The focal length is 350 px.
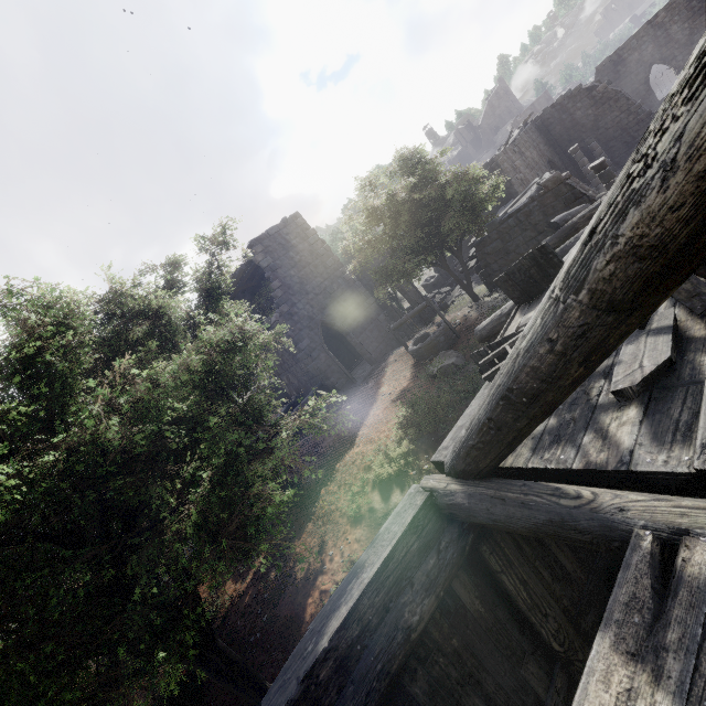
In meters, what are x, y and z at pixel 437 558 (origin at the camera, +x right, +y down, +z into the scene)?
(0.85, 2.07, 3.55)

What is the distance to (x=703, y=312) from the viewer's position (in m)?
3.30

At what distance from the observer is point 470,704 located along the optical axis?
3594 mm

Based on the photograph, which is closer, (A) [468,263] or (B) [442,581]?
(B) [442,581]

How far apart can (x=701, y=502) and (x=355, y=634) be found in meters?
2.75

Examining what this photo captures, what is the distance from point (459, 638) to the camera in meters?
3.69

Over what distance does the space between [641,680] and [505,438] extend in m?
1.33

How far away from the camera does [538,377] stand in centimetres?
204

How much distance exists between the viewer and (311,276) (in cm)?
2022

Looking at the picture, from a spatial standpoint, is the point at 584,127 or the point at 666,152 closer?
the point at 666,152

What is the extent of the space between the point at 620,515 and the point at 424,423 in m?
7.64

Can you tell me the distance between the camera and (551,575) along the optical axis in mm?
4527

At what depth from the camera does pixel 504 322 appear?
25.4 feet

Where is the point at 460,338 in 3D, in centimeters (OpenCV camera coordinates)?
(436, -60, 1430)

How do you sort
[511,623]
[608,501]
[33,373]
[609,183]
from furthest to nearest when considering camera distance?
[609,183], [33,373], [511,623], [608,501]

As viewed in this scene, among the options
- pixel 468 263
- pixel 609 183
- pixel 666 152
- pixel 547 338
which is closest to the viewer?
pixel 666 152

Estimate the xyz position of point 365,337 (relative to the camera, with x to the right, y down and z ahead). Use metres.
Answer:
(0.75, -0.95, 20.94)

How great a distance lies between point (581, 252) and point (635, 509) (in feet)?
5.46

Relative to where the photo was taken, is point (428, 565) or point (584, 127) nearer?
point (428, 565)

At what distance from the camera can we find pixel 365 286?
23484 millimetres

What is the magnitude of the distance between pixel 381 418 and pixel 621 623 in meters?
9.97

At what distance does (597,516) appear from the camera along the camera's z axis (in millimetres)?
2293

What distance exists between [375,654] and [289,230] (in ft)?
66.2
